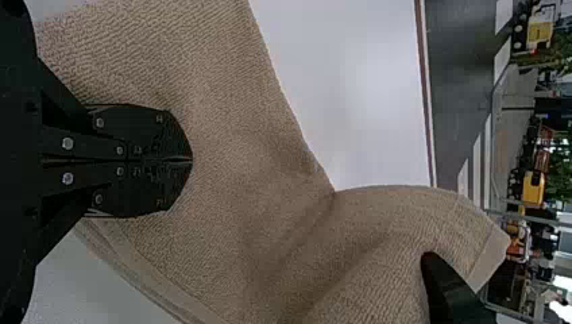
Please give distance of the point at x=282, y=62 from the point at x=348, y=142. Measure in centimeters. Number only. 14.1
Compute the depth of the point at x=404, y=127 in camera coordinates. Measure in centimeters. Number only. 46.8
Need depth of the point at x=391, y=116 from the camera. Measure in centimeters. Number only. 43.6
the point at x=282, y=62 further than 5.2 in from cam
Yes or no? Yes.
